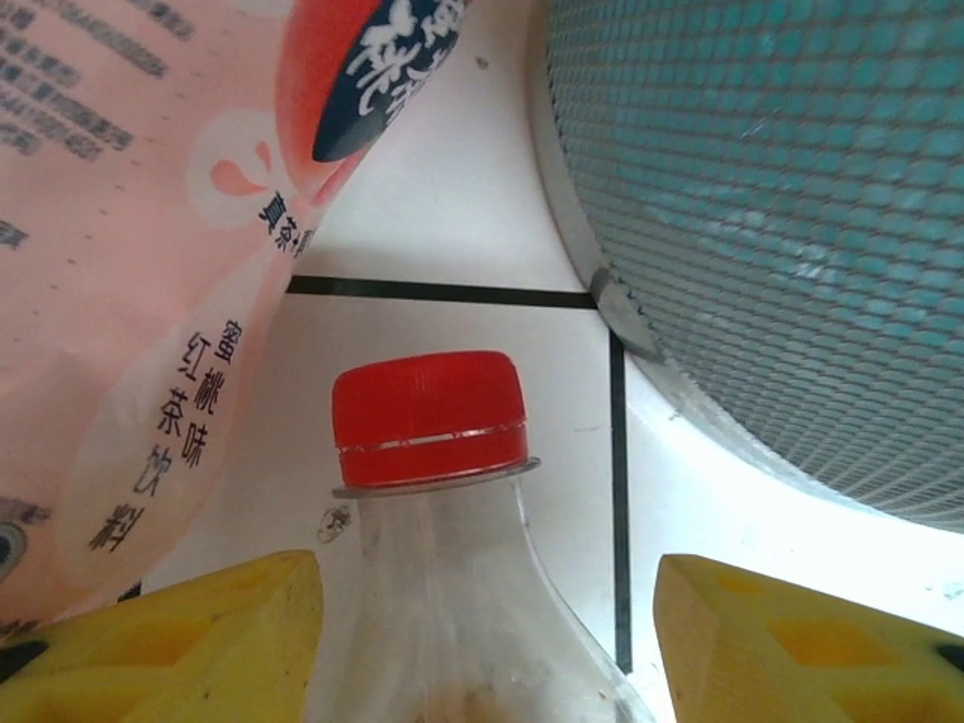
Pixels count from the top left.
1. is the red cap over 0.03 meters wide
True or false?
false
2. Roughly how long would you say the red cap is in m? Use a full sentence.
Taking its longest dimension, the red cap measures about 0.028 meters.
